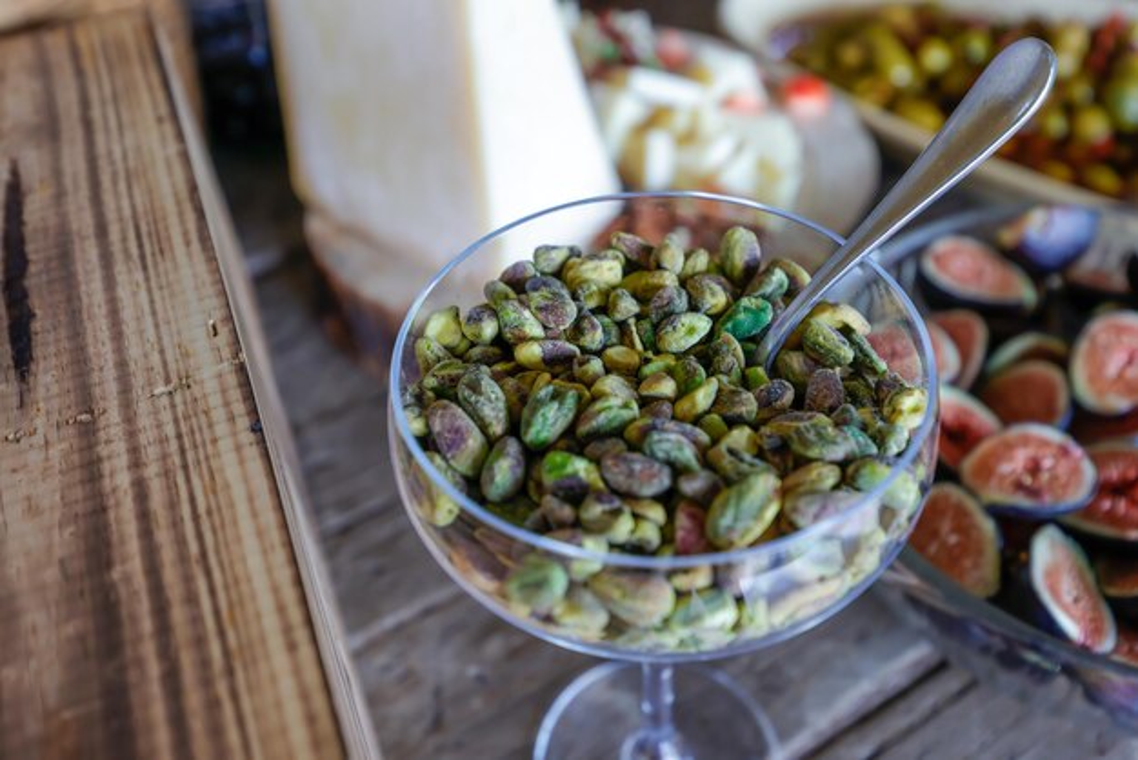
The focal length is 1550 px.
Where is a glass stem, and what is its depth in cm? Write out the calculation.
Position in the image: (657, 700)
Edge pixels: (653, 664), (660, 739)
Span in pixels = √((660 - 653)² + (739 - 664)²) = 75 px
Physical span ≈ 1.7 cm
Depth = focal length × physical span / span in pixels = 1550 × 1.7 / 75 = 35.1 cm
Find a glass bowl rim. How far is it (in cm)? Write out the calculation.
Position in the image: (617, 557)
Edge pixels: (388, 393), (933, 415)
Span in pixels = √((933 - 388)² + (415 - 393)²) = 545 px
Physical span ≈ 9.1 cm
Depth = focal length × physical span / span in pixels = 1550 × 9.1 / 545 = 25.9 cm
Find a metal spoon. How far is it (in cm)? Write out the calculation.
Position in the image: (937, 168)
Edge pixels: (758, 357), (1049, 48)
Span in pixels = √((1049 - 758)² + (357 - 48)²) = 424 px
Physical span ≈ 8.1 cm
Depth = focal length × physical span / span in pixels = 1550 × 8.1 / 424 = 29.6 cm
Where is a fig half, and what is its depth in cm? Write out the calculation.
Position in the image: (1029, 471)
Edge pixels: (960, 466), (1097, 477)
Span in pixels = √((1097 - 960)² + (477 - 466)²) = 137 px
Physical span ≈ 3.2 cm
Depth = focal length × physical span / span in pixels = 1550 × 3.2 / 137 = 36.2 cm
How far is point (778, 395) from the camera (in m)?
0.28
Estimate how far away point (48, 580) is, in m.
0.27
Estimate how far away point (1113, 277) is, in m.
0.42
